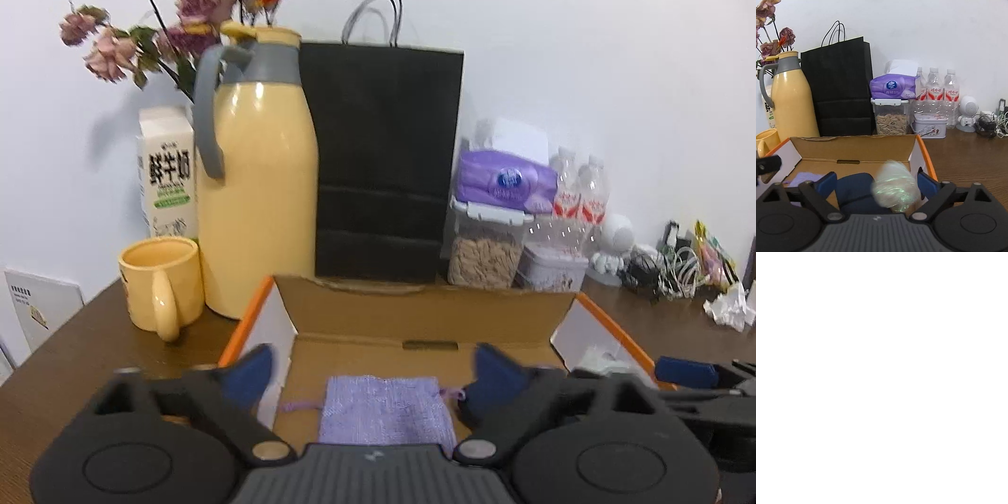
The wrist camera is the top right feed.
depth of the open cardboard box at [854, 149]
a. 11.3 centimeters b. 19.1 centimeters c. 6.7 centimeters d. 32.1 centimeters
d

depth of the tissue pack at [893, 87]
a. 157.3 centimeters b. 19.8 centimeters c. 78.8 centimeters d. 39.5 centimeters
d

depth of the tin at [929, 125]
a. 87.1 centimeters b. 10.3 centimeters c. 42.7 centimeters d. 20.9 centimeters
c

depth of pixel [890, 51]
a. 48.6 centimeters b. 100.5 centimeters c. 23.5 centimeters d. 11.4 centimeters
a

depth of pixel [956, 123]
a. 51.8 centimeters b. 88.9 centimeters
a

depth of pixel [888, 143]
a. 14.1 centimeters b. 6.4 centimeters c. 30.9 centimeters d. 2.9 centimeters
c

